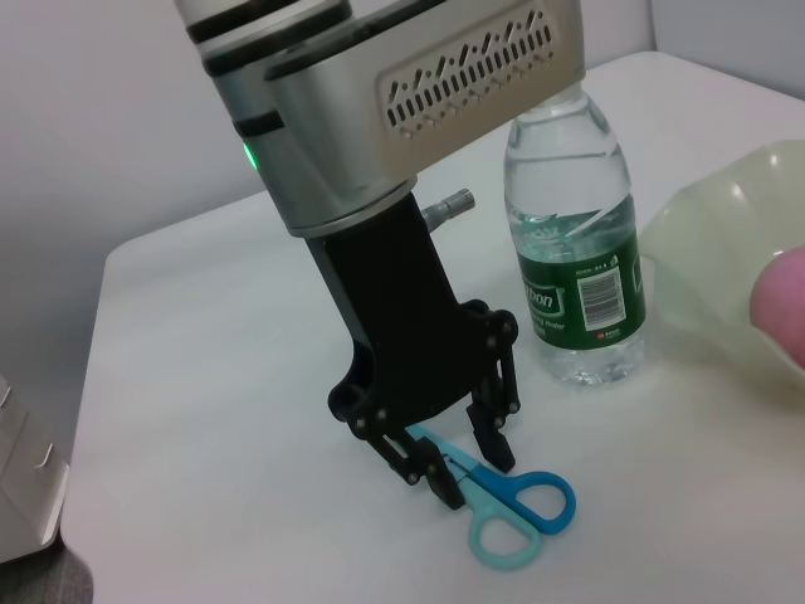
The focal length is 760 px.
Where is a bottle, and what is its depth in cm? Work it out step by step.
Position in the image: (569, 185)
Endpoints: (516, 247), (636, 225)
Size in pixels = sqrt((636 - 516)^2 + (247 - 225)^2) = 122 px
Real size: about 5.7 cm
Distance from the camera = focal length * real size / size in pixels = 760 * 5.7 / 122 = 35.5 cm
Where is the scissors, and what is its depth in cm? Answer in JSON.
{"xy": [491, 493], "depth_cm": 35.3}
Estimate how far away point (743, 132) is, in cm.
59.3
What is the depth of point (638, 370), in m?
0.404
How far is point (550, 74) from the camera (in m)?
0.265
